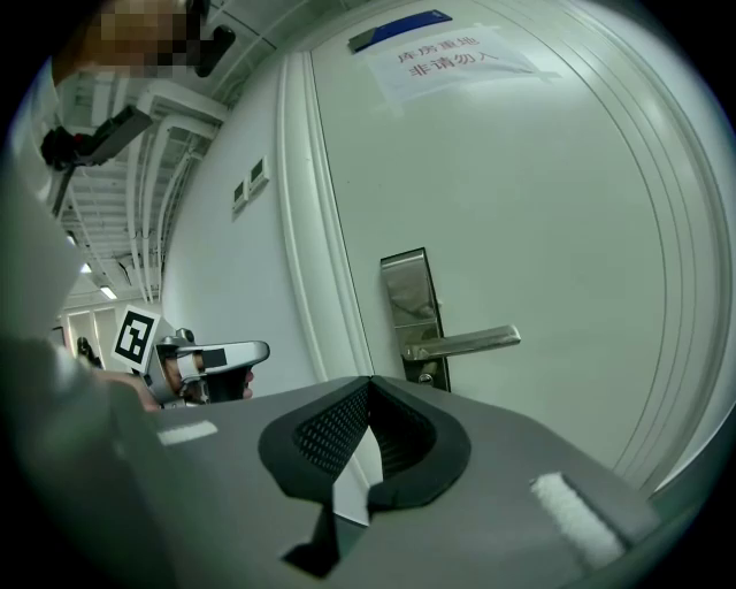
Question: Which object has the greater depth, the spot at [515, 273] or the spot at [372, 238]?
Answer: It would be the spot at [372, 238].

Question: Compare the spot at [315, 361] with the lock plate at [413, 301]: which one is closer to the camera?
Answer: Closer: the lock plate at [413, 301]

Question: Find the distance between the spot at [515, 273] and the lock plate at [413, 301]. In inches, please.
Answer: About 5.5 in apart.

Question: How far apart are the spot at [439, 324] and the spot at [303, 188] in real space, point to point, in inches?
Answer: Estimated: 13.6 in.

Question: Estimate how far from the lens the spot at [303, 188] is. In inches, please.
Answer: About 11.8 in.

